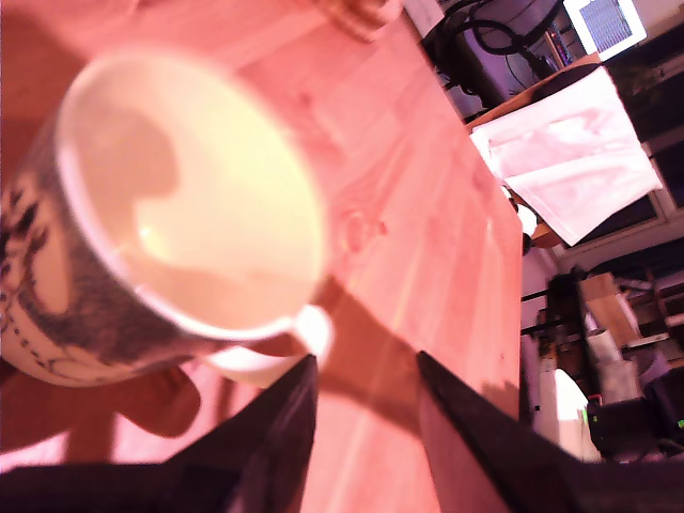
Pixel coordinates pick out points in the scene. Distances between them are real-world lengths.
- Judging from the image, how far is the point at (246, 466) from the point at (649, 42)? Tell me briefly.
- That's roughly 4360 millimeters.
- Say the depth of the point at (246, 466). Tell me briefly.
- 78 millimeters, roughly.
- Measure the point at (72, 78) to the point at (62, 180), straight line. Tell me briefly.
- That's roughly 144 millimeters.
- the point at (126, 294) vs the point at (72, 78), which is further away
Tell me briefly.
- The point at (72, 78) is more distant.
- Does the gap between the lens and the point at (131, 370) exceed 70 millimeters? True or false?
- True
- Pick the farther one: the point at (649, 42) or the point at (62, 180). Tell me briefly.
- The farther one is the point at (649, 42).
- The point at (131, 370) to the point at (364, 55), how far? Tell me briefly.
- Somewhere around 423 millimeters.
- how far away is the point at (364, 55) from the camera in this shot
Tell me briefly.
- Roughly 474 millimeters from the viewpoint.
